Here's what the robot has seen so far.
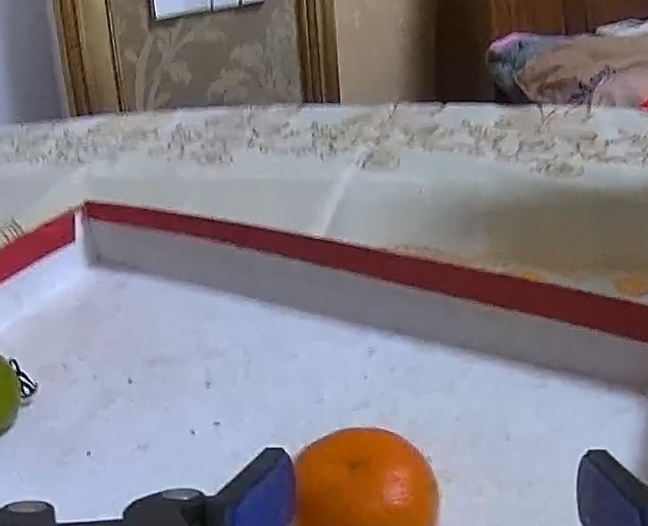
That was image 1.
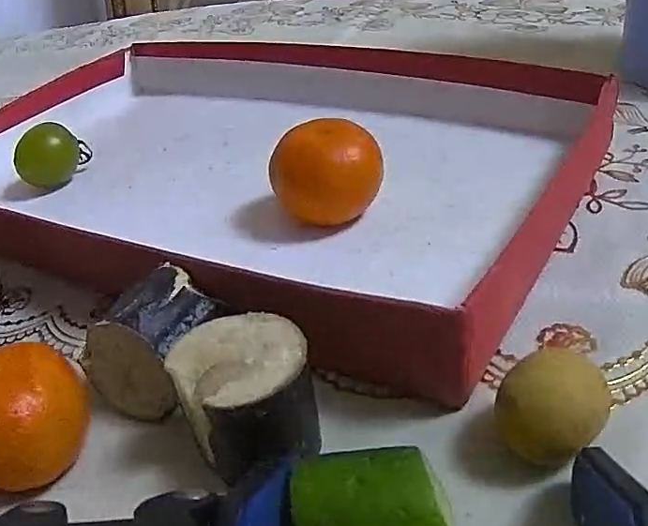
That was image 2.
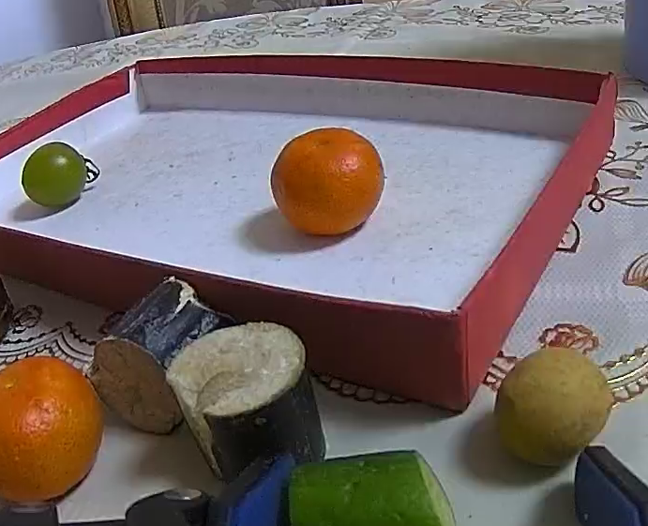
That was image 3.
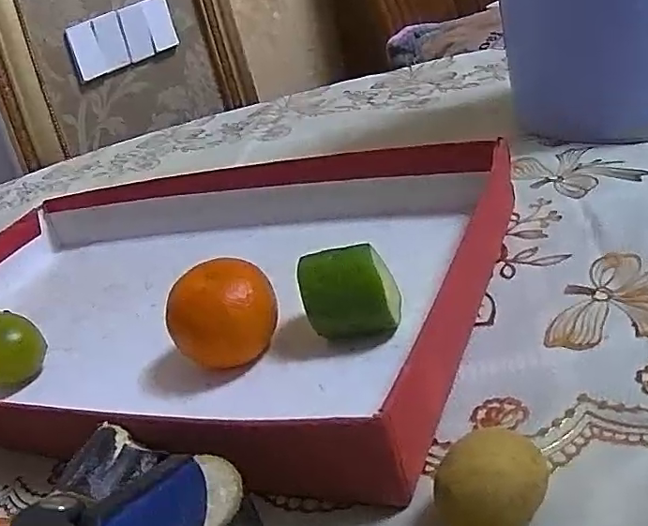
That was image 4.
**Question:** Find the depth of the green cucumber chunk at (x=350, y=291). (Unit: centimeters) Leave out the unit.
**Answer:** 24.7

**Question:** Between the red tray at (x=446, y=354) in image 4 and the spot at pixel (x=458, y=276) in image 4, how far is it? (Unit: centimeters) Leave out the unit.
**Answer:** 2.7

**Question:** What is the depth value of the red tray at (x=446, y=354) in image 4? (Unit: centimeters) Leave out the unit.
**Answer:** 21.7

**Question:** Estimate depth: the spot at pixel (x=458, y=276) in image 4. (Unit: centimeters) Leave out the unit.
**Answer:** 22.6

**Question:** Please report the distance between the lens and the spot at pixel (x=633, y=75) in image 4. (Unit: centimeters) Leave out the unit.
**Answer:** 35.3

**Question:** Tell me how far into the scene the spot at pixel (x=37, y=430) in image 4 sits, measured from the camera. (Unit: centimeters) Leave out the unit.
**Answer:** 23.5

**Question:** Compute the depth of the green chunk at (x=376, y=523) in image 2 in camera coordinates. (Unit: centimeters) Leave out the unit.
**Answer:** 12.8

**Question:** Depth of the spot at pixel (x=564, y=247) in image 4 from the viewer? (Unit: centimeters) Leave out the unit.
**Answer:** 28.1

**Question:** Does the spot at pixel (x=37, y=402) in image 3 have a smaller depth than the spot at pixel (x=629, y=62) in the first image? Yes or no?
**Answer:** yes

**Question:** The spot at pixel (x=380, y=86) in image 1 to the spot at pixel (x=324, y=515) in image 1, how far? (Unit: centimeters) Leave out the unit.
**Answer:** 106.4

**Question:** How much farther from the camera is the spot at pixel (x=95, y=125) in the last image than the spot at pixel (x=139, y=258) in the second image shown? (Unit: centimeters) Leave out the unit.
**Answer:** 81.7

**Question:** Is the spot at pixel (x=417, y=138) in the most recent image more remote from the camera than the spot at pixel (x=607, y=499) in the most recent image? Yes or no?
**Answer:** yes

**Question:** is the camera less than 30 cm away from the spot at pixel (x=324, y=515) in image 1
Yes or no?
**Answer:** yes

